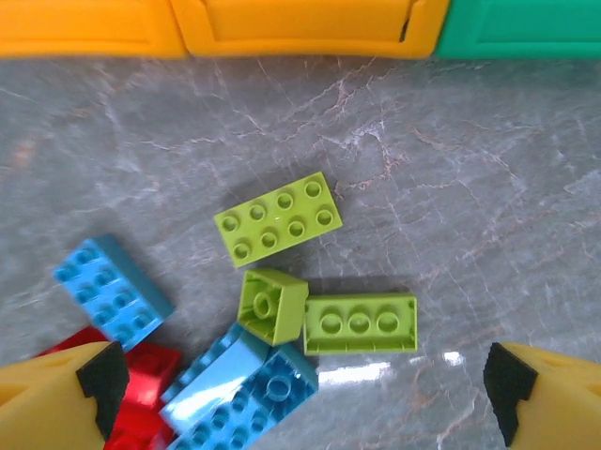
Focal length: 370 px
Scanning this photo from top to bottom, which do you reach first, the studs-up blue lego at <124, 305> or the green brick at <299, 211>?
A) the studs-up blue lego
B) the green brick
Answer: B
Pushing the studs-up blue lego at <124, 305> in a straight line until it touches the green brick at <299, 211>: which way does the studs-up blue lego at <124, 305> travel in the camera's view, right or left?
A) left
B) right
Answer: B
Approaching the studs-up blue lego at <124, 305> to sweep it over to the green brick at <299, 211>: come at it from the left or right, in camera terms?
A) right
B) left
Answer: B
Ranked by vertical place in the image, with rank 1 nearest the top edge, which of the green brick at <299, 211> or the studs-up blue lego at <124, 305> has the higher-numbered rank?
A) the studs-up blue lego
B) the green brick
Answer: A
